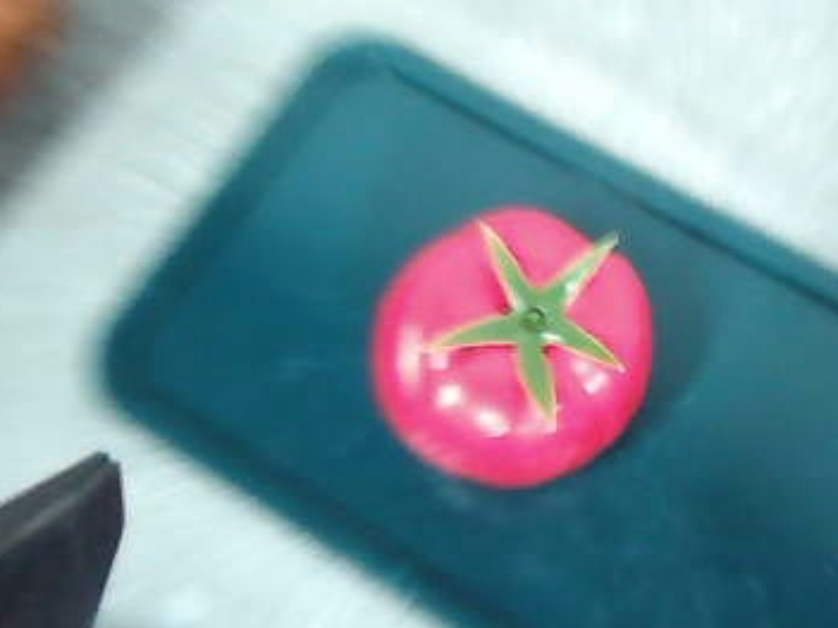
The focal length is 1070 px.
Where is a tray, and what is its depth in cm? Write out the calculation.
Position in the image: (784, 610)
Opposite edges: (442, 619), (668, 184)
Span in the image = sqrt((668 - 442)^2 + (619 - 184)^2) = 490 px
Actual span: about 16.3 cm
Depth = focal length * actual span / span in the image = 1070 * 16.3 / 490 = 35.6 cm
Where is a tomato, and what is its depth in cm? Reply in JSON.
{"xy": [512, 356], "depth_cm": 29.3}
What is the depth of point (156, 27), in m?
0.42
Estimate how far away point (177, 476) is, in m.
0.35
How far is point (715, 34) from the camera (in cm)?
41.2
